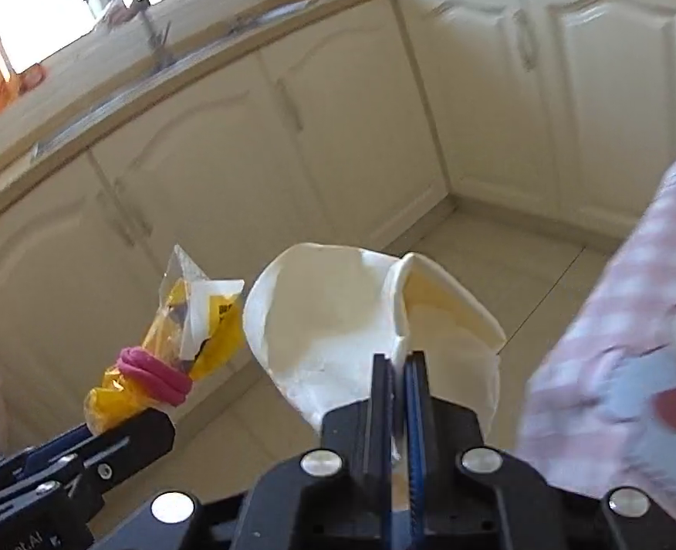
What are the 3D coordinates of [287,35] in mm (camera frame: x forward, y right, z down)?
(1005, -129, -551)

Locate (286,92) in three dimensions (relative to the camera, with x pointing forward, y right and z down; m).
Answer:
(1.059, -0.128, -0.426)

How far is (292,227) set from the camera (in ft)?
3.946

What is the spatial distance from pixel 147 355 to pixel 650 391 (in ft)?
0.666

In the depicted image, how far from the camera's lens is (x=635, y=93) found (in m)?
0.790

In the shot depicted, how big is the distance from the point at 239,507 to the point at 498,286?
4.083 feet

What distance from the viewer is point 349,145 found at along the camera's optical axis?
1.223 metres

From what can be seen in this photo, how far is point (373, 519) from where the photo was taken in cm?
7.4

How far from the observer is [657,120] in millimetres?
785

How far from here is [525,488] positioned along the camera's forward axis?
0.071 m

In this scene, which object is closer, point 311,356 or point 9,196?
point 311,356

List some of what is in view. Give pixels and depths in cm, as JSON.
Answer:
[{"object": "sink faucet", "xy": [140, 7], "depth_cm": 114.0}]

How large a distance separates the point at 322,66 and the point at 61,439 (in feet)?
3.570

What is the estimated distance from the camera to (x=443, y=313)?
0.148 m

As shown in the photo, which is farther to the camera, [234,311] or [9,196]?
[9,196]

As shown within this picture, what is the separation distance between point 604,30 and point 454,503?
3.276 ft

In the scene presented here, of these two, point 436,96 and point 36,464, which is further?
point 436,96

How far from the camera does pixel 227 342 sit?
20.1 cm
